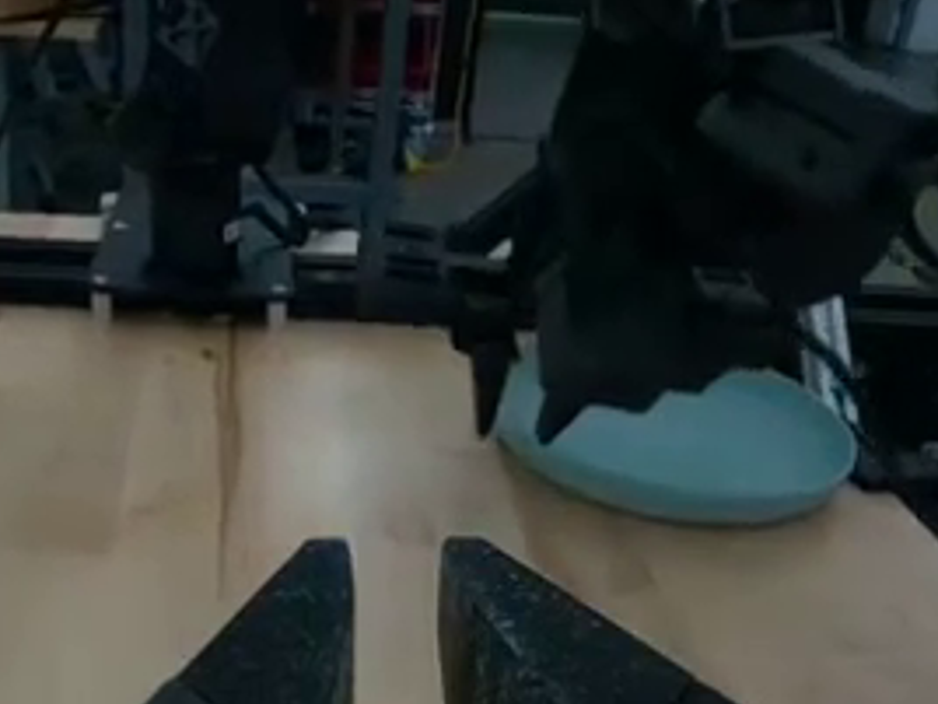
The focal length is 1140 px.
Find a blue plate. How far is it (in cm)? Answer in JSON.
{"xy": [733, 457], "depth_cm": 58.8}
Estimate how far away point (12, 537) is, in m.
0.48
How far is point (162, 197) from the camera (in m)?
0.69
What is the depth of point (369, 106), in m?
3.50
